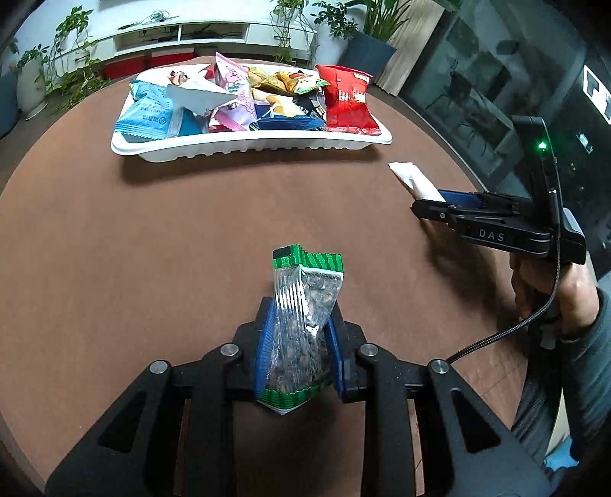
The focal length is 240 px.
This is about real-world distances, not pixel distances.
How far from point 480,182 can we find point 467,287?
2548mm

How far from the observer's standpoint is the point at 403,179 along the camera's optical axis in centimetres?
24.6

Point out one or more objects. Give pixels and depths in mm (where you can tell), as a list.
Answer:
- dark glass cabinet (496, 96)
- white packet (414, 180): 233 mm
- white tray (252, 144)
- red bag (347, 99): 222 mm

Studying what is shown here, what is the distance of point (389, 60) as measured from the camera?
1.631 m

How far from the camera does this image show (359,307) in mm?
152

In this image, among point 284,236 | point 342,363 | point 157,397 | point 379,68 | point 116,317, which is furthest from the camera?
point 379,68

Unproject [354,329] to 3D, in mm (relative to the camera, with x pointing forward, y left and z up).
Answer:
(95, -25, -35)

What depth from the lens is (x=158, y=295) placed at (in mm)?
119

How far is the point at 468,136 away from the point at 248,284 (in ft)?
9.759

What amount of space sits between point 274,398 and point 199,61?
49.0 cm

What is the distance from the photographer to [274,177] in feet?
0.634

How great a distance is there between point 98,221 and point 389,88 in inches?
112.09

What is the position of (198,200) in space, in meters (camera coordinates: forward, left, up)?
(0.160, 0.072, 0.034)

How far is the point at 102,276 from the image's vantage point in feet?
0.365

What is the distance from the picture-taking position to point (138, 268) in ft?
0.401

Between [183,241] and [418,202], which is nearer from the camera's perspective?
[183,241]

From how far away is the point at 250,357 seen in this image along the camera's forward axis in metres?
0.077

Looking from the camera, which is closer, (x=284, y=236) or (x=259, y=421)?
(x=259, y=421)
